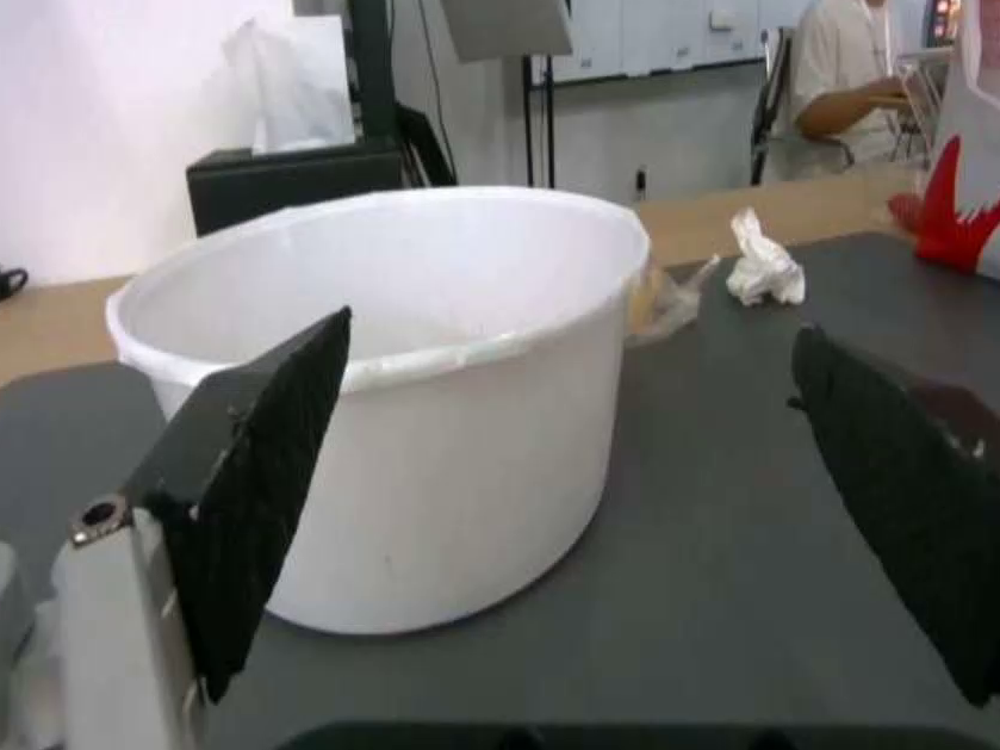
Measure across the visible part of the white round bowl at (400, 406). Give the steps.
Physical size ≈ 21.6 cm
Edge pixels: (362, 195), (439, 623)
Size in pixels = √((439 − 362)² + (623 − 195)²) = 435 px
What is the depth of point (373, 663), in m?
0.213
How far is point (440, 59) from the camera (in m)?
2.752
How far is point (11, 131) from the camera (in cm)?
59.7
